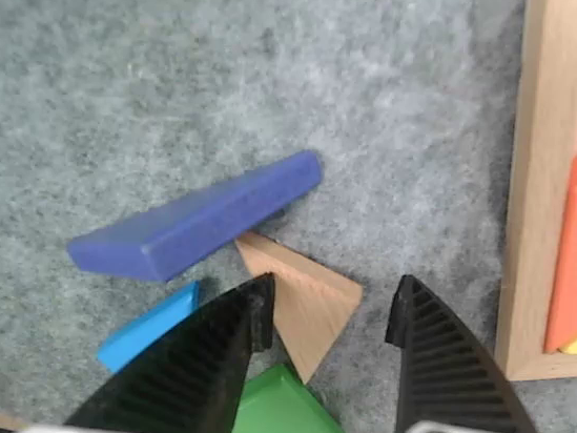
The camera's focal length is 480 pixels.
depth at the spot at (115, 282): 12.7 cm
